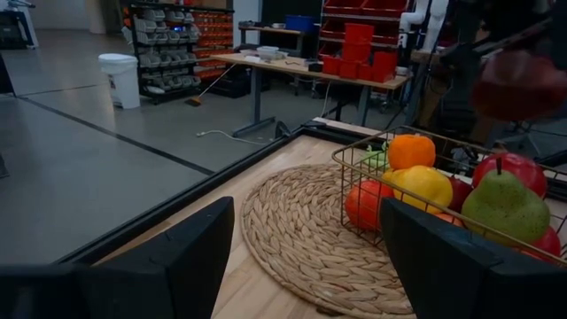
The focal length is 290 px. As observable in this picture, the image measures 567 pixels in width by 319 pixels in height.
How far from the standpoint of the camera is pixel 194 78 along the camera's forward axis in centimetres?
440.7

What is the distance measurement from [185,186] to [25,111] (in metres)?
2.657

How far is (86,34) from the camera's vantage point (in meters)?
6.023

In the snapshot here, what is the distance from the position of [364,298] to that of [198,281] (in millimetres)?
318

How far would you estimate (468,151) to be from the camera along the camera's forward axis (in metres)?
0.681

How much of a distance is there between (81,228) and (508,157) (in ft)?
6.648

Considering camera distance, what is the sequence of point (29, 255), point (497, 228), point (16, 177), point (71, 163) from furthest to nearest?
point (71, 163) > point (16, 177) > point (29, 255) > point (497, 228)

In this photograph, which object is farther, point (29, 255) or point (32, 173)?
point (32, 173)

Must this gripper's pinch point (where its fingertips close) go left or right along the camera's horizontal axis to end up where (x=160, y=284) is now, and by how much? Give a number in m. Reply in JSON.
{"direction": "left", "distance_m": 0.034}

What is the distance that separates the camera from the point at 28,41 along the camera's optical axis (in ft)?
17.815

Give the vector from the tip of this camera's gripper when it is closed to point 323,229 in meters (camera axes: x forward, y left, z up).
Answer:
(0.338, -0.050, -0.085)

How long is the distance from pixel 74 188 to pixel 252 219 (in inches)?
84.65

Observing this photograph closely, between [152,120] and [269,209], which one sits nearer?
[269,209]

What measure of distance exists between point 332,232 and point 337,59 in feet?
6.569

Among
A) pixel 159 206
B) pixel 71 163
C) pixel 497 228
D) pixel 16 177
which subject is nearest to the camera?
pixel 497 228

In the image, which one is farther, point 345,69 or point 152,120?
point 152,120

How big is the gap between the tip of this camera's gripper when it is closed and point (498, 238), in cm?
29.2

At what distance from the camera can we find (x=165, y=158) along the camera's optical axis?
2.529m

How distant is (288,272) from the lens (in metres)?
0.366

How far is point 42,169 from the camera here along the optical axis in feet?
7.309

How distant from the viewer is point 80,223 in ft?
5.611

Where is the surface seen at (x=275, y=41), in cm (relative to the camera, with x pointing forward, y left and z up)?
(486.6, 17.5, 205.6)

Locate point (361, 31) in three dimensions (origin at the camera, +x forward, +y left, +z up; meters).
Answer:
(2.122, -0.569, 0.972)

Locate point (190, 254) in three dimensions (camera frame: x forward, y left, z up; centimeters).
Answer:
(6.7, 2.2, -2.2)

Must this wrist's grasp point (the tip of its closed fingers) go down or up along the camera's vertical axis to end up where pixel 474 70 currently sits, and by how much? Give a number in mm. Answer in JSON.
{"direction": "up", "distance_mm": 149}

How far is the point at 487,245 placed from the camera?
0.067 meters

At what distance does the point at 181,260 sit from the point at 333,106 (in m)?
3.851
